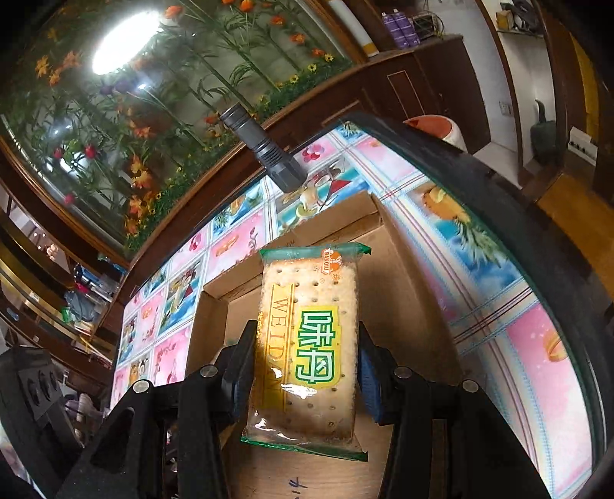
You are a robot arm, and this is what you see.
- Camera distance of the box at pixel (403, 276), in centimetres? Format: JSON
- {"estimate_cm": 16.0}
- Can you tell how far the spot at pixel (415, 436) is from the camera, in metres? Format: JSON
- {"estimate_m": 0.046}
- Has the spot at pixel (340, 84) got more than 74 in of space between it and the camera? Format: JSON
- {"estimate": false}
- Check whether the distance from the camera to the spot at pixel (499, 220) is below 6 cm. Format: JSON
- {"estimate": false}
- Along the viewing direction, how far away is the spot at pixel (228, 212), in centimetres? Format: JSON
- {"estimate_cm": 42.8}
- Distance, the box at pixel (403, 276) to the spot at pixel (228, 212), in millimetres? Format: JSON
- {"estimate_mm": 360}
